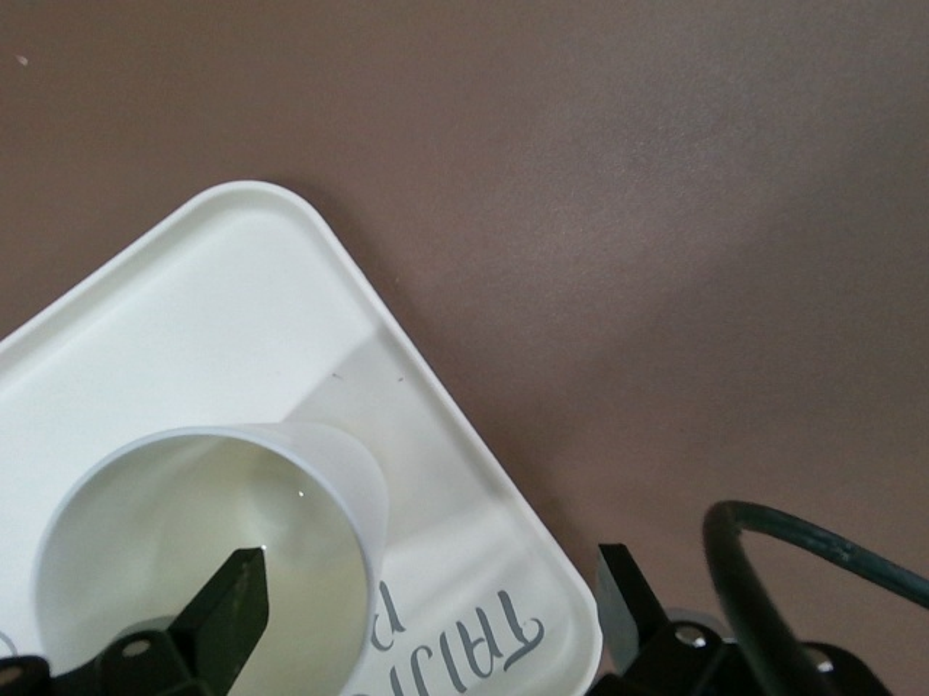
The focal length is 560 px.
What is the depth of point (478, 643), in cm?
20.5
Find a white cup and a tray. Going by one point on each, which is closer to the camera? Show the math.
White cup: pixel (185, 496), depth ≈ 17.9 cm
Tray: pixel (237, 315), depth ≈ 20.5 cm
Compare the depths: 17.9 < 20.5
Answer: white cup
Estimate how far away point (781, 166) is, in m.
0.20
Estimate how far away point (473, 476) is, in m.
0.20
